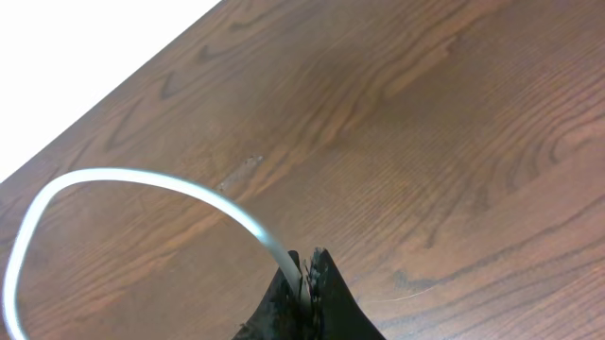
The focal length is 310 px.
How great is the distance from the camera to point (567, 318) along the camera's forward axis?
29.9 centimetres

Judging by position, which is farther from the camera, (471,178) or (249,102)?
(249,102)

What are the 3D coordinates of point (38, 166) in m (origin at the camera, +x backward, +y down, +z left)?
(-0.587, -0.004, 0.505)

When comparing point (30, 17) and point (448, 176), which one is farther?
point (30, 17)

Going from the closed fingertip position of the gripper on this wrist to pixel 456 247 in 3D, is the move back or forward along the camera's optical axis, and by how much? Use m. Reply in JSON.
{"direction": "forward", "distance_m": 0.247}

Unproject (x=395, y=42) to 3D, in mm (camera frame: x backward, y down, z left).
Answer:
(-427, -178, -134)

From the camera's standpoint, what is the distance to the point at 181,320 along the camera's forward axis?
420 mm

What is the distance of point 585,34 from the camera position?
0.356 m

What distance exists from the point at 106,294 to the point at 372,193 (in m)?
0.430

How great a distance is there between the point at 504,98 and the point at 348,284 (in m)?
0.291

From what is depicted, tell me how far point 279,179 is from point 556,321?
0.338m

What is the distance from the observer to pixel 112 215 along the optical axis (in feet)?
1.649

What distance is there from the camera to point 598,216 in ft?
1.018

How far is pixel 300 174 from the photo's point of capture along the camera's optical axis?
16.57 inches

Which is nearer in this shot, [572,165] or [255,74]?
[572,165]

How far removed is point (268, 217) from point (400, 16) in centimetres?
33.9

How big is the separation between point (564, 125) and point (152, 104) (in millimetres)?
593

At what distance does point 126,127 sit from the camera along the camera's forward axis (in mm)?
543

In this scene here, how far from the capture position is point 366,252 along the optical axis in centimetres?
37.0

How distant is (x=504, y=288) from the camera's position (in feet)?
1.048

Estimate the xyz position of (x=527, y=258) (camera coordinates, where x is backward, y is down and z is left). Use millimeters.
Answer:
(-320, 94, -240)

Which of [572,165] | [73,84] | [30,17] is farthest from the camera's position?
[73,84]

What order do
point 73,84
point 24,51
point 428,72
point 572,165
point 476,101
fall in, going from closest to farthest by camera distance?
point 572,165 < point 476,101 < point 428,72 < point 24,51 < point 73,84

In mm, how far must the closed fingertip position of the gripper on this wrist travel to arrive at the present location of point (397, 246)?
296

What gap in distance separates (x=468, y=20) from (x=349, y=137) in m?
0.221

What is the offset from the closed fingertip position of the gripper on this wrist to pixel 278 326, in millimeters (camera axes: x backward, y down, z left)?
(34, -4, 4)

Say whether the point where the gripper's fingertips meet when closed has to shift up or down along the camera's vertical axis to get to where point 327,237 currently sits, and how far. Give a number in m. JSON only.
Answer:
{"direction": "down", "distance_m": 0.052}
